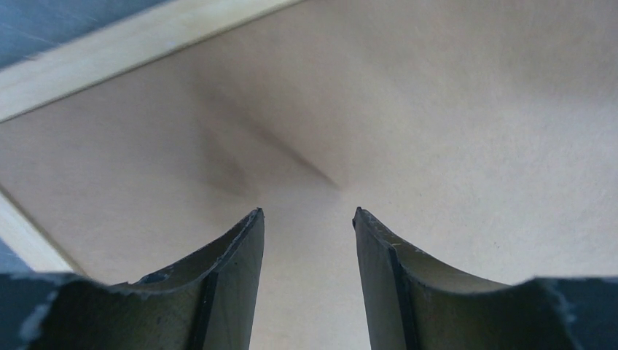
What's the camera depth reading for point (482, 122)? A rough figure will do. ~0.17 meters
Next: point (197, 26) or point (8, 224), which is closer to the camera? point (197, 26)
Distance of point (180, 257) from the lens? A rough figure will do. ~0.17 meters
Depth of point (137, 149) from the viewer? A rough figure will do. ~0.15 meters
